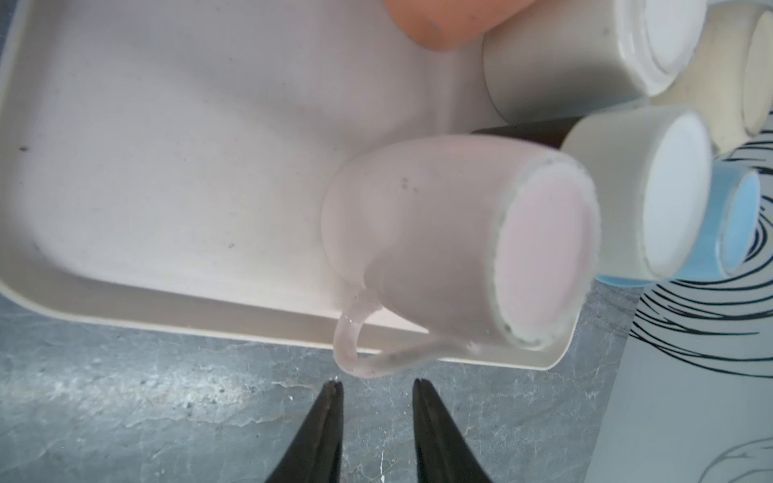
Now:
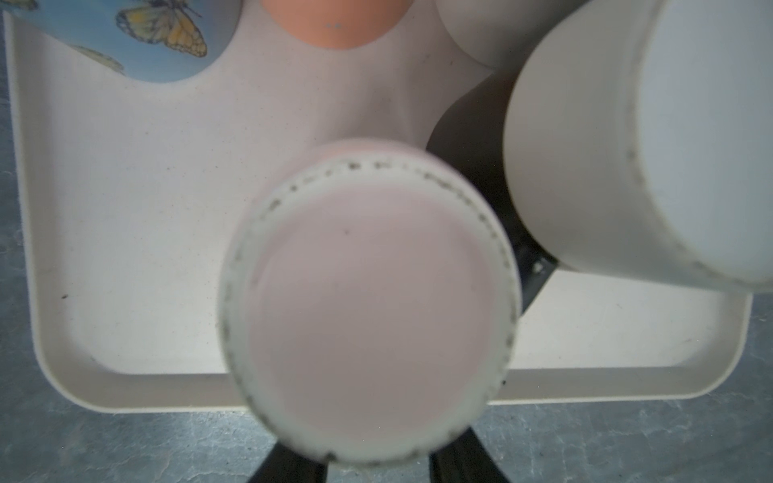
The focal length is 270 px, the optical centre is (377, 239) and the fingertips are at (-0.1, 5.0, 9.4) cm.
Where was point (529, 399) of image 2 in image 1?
[467, 360]
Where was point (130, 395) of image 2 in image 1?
[91, 303]
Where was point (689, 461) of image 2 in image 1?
[529, 417]
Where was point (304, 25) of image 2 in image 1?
[407, 8]
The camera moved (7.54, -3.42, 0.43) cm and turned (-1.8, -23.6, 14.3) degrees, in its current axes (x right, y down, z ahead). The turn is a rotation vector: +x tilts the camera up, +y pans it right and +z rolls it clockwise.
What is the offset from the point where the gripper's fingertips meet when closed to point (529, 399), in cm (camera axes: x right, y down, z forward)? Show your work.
In image 1: (467, 360)
Lens distortion: small
With the camera's turn undone = (467, 360) rotated by (1.8, 23.6, -14.3) degrees = (655, 335)
Shift in x = 655 - 529 = 126 px
Pixels from centre = 655 - 377 = 278 px
Depth = (focal length · move right - pixels from centre · move ahead) / shift = (270 · 7.54 - 278 · 0.43) / 126 = (2035.8 - 119.54) / 126 = 1916.26 / 126 = 15.2 cm
Right of the camera ≈ 8.6 cm
Down from the camera ≈ 8.4 cm
Offset = (right, down, depth) - fingertips = (8.6, 8.4, 15.2) - (-0.1, 5.0, 9.4) = (8.7, 3.4, 5.8) cm
Between the fingers? no
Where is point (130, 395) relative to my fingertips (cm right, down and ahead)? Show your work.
In image 1: (91, 303)
Lens distortion: small
With the camera's turn undone = (91, 303) rotated by (1.8, 23.6, -14.3) degrees = (278, 319)
Shift in x = 278 - 130 = 148 px
Pixels from centre = 278 - 377 = -99 px
Depth = (focal length · move right - pixels from centre · move ahead) / shift = (270 · 7.54 - (-99) · 0.43) / 148 = (2035.8 - (-42.57)) / 148 = 2078.37 / 148 = 14.0 cm
Right of the camera ≈ -12.9 cm
Down from the camera ≈ 7.6 cm
Offset = (right, down, depth) - fingertips = (-12.9, 7.6, 14.0) - (-0.1, 5.0, 9.4) = (-12.8, 2.6, 4.6) cm
Between the fingers? no
